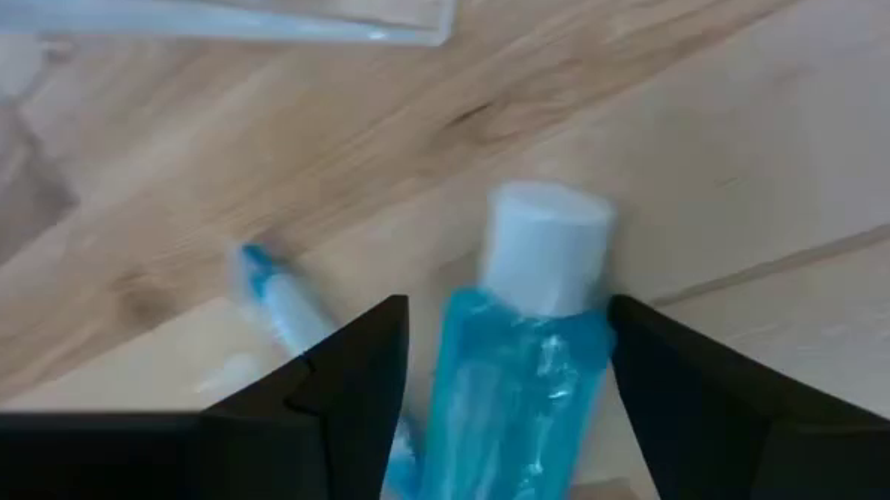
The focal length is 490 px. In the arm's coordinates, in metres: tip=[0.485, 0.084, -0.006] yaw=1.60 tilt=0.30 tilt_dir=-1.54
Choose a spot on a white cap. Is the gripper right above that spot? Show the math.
White cap: at (550, 229)
Where the gripper would land: (509, 314)
Gap right in the image ≈ 0.009 m
Gap up in the image ≈ 0.023 m
Image right, in the arm's axes = (cos(yaw), sin(yaw)) = (cos(1.60), sin(1.60)) = (-0.029, 1.000)
Image up, in the arm's axes = (-sin(yaw), cos(yaw)) = (-1.000, -0.029)
Move = gap right × image right + gap up × image up = 0.009 × (-0.029, 1.000) + 0.023 × (-1.000, -0.029) = (-0.023, 0.008) m
Target = tip + move = (0.485, 0.084) + (-0.023, 0.008) = (0.462, 0.092) m
Distance to move = √((-0.023)² + 0.008²) = 0.024 m
Lined up (within 0.02 m)? 0.024 ≥ 0.02, so no
